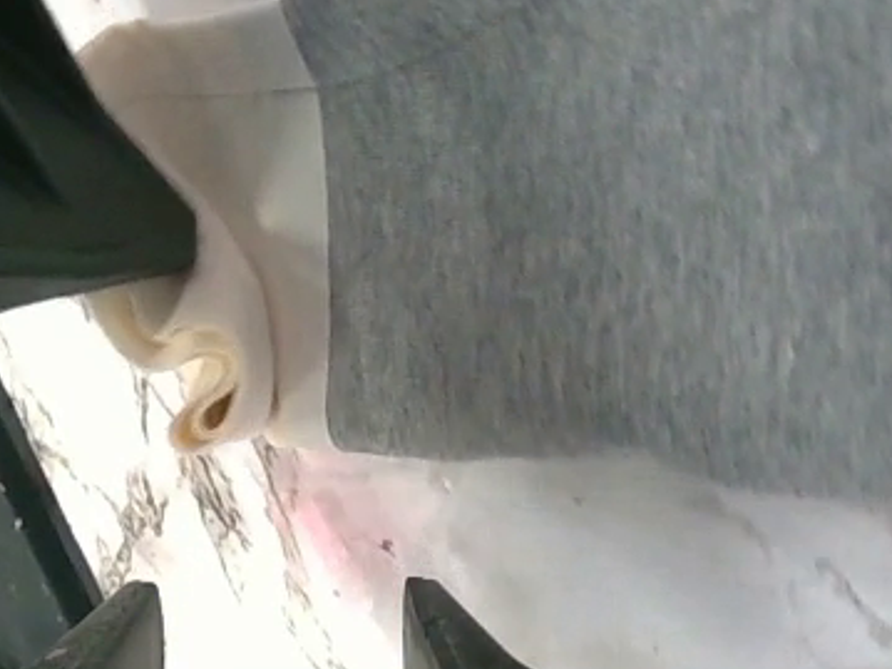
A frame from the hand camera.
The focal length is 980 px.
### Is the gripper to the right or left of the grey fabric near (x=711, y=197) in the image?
left

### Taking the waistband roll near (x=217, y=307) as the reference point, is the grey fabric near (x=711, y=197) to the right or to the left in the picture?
right

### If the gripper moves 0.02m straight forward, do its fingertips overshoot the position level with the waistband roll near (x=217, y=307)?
no

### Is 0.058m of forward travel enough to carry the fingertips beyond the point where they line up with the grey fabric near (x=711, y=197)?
yes

